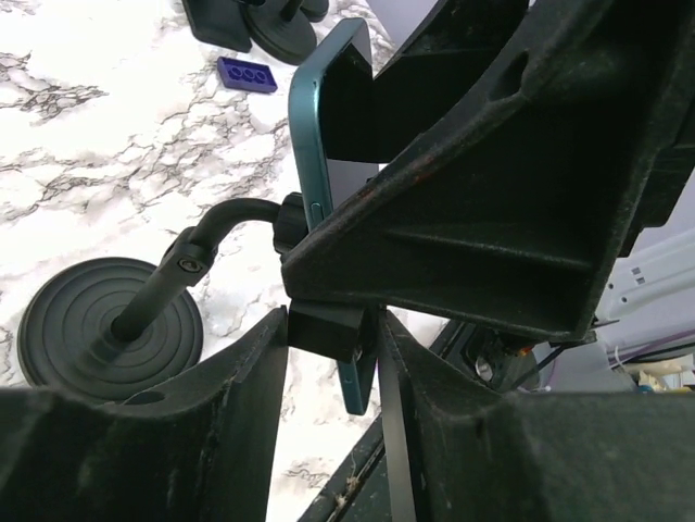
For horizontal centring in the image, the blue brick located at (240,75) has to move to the right.
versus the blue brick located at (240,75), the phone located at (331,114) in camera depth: closer
